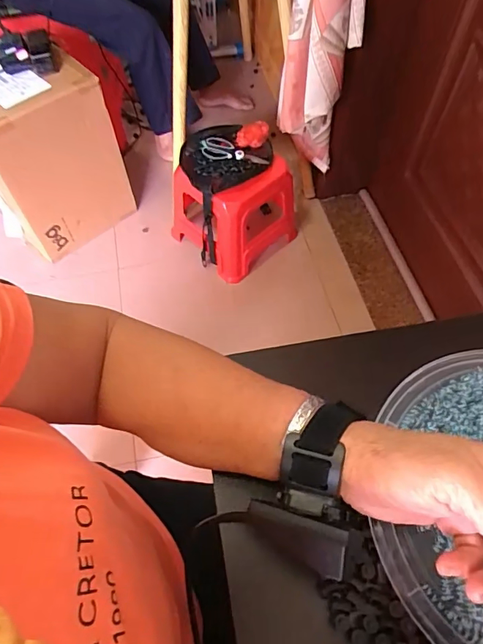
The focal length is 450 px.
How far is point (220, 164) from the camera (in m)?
1.213
